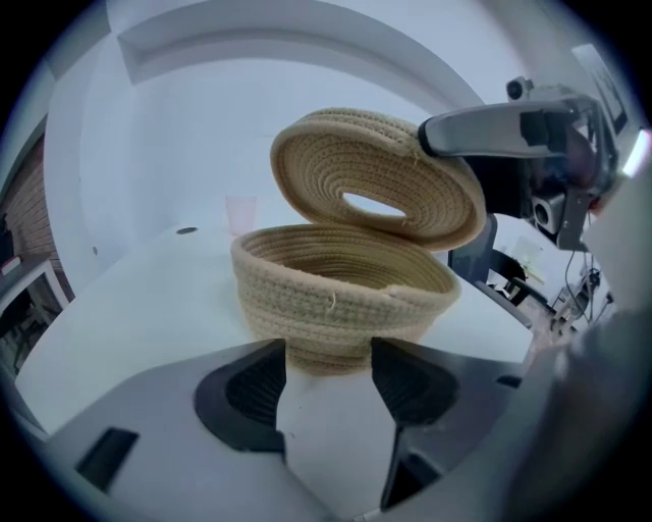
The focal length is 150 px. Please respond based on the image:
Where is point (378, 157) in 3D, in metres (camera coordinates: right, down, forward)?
(0.038, -0.076, 0.097)

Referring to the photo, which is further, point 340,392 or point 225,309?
point 225,309

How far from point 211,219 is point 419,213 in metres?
0.567

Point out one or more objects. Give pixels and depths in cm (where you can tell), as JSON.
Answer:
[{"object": "basket", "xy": [340, 291]}, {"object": "lid", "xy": [378, 174], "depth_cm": 11.4}]

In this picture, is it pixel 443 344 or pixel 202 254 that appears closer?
pixel 443 344

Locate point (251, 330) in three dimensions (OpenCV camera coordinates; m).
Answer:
(-0.072, 0.067, 0.130)

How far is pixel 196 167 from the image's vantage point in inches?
13.62

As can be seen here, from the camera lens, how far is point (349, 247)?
0.192 metres

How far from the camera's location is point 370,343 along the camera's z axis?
10.1cm

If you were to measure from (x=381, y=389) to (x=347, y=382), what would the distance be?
33 millimetres

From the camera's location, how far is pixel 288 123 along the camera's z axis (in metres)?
0.369

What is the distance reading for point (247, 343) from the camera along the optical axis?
0.118m

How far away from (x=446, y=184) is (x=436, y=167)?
0.68 inches

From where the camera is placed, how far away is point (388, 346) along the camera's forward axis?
0.240ft

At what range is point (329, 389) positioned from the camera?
93 mm

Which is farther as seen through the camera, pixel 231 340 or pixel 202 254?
pixel 202 254

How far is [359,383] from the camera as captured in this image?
9.8cm

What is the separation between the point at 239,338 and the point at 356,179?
0.178 metres
